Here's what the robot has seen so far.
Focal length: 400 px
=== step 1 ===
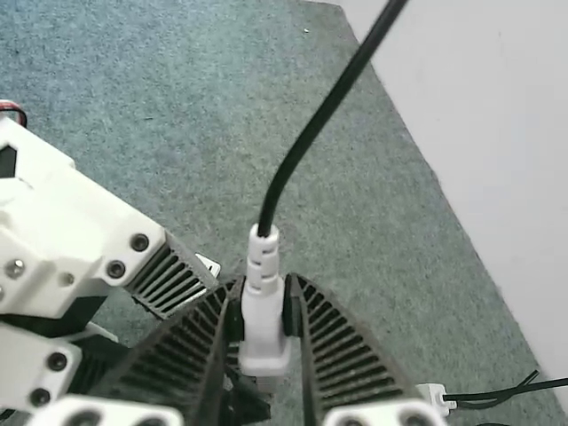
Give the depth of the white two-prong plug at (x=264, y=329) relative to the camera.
12.0 cm
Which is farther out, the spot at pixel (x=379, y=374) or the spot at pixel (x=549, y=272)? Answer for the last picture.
The spot at pixel (x=549, y=272)
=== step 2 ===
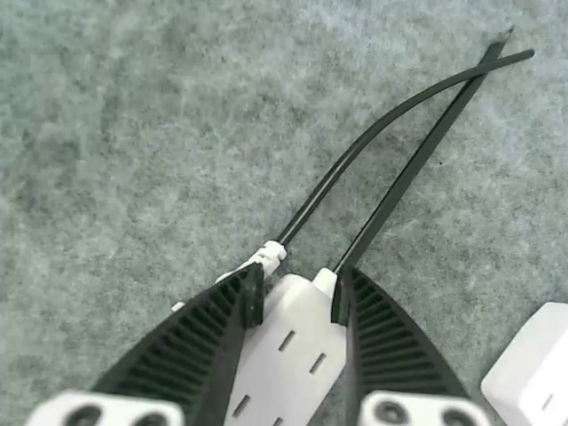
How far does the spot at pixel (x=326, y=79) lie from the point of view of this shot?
14.4 cm
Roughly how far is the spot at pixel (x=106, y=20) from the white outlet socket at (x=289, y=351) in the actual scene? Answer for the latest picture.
11.7 cm
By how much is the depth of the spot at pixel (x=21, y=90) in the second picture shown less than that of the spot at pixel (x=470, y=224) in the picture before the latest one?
44.7 cm
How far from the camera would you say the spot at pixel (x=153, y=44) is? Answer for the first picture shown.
52.3 cm
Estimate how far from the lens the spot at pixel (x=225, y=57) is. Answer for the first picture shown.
56.3 cm
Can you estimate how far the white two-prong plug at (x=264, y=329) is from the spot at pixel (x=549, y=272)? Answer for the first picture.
48.6 cm
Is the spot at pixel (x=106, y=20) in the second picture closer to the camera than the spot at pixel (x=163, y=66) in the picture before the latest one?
Yes
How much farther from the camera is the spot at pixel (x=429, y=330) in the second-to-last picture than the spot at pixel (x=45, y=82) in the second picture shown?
34.6 cm
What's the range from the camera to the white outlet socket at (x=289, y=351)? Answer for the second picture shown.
11.6 cm
